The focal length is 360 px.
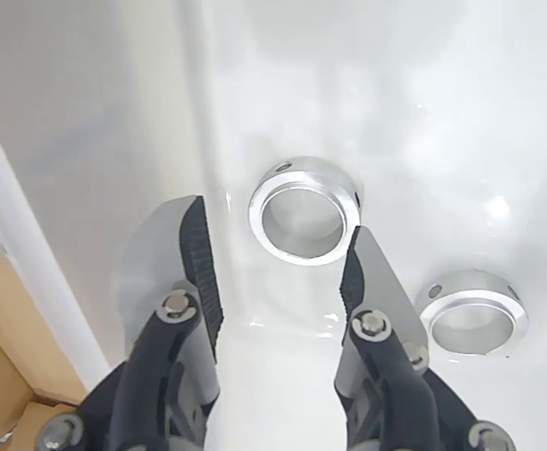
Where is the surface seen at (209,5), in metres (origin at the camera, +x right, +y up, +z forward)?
(-0.023, 0.079, 0.130)

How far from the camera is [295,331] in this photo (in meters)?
0.217

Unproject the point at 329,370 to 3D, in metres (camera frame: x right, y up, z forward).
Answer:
(0.036, -0.094, 0.231)

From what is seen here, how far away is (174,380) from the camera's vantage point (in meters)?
0.076

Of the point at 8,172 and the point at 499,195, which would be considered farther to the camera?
the point at 499,195

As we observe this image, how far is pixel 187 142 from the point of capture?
0.530 feet

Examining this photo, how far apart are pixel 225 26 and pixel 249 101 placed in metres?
0.028

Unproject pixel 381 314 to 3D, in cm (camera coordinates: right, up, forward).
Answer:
(2.8, -2.3, 9.4)

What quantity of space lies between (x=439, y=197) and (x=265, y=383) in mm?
177

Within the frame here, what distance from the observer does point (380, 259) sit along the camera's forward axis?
114mm

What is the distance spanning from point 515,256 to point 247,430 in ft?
0.802

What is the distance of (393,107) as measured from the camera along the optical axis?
0.137m

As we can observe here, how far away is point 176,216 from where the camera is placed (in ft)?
0.371

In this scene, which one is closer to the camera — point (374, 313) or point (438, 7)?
point (374, 313)

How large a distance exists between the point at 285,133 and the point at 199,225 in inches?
2.28

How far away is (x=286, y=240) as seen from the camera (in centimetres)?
17.4

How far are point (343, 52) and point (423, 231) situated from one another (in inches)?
3.31

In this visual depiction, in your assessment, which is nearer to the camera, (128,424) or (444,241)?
(128,424)

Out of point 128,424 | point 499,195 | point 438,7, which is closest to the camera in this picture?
point 128,424

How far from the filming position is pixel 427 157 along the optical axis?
14.4 centimetres

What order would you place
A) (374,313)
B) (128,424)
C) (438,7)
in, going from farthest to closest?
(438,7) > (374,313) > (128,424)

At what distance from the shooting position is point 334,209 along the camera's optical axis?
6.43 inches

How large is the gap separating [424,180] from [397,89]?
1.54 inches
